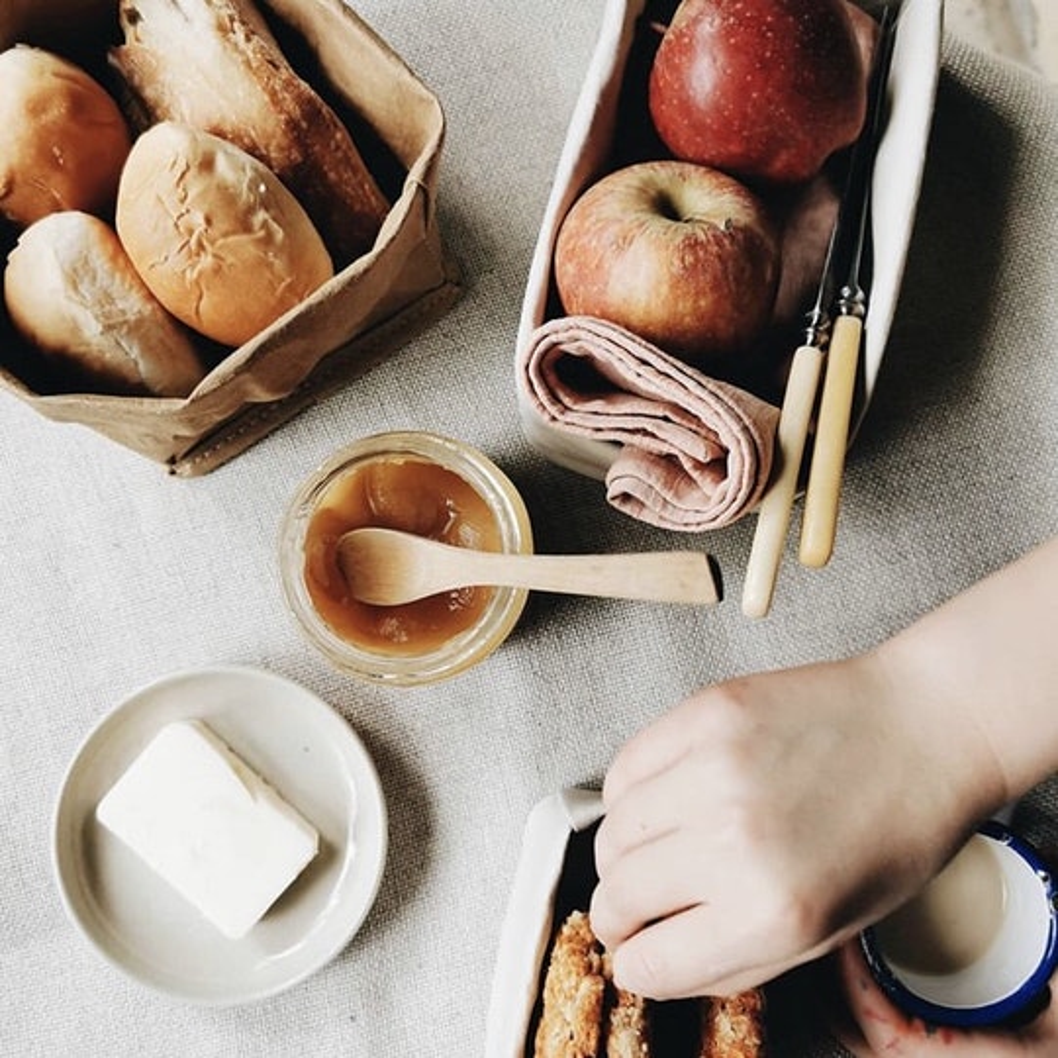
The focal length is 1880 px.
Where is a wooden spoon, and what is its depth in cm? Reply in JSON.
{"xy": [463, 567], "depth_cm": 64.5}
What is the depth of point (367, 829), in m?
0.683
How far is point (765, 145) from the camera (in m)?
0.635
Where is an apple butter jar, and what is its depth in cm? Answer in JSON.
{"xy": [422, 510], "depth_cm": 69.5}
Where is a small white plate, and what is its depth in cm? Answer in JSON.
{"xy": [159, 910], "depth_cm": 68.6}
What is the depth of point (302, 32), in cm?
65.2
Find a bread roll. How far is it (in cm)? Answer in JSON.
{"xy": [216, 234], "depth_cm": 60.4}
